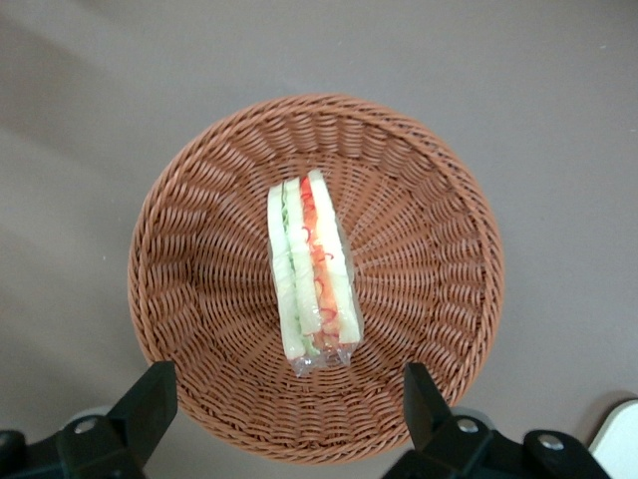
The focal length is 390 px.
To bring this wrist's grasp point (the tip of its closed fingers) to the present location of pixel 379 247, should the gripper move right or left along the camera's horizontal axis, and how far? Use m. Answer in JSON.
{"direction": "right", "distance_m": 0.061}

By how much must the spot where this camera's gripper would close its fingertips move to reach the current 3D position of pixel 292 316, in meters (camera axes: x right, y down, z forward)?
(-0.006, -0.008, 0.073)

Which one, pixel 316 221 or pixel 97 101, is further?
pixel 97 101

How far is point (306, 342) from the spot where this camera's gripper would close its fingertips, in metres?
0.065

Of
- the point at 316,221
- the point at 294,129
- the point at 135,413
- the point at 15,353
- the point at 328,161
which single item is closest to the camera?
the point at 135,413

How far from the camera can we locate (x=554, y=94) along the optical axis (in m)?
0.343

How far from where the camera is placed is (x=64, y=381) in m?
0.359

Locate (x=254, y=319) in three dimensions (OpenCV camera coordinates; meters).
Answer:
(-0.059, 0.066, 0.343)

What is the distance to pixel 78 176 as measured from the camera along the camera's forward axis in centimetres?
34.2

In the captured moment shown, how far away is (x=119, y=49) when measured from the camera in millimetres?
333

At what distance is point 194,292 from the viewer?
342mm

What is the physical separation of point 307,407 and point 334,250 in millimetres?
163

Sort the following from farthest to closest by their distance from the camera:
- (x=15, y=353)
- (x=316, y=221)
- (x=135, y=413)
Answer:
(x=15, y=353), (x=316, y=221), (x=135, y=413)

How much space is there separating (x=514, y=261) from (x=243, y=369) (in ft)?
0.879

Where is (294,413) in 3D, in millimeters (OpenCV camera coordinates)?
(-24, 147, 337)

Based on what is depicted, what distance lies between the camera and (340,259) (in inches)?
10.12

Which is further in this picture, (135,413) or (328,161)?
(328,161)

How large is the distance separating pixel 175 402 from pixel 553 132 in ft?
1.211

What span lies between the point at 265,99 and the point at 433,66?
15.1cm

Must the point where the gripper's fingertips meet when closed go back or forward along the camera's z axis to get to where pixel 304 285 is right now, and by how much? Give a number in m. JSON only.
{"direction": "forward", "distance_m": 0.083}

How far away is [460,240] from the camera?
0.315m

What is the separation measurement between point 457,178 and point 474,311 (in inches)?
4.24

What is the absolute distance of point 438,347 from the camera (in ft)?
1.087

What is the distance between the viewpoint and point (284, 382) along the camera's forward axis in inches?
13.65

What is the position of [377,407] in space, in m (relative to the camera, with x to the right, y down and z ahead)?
(0.047, 0.139, 0.329)

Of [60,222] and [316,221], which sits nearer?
[316,221]

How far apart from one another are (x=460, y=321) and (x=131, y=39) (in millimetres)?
370
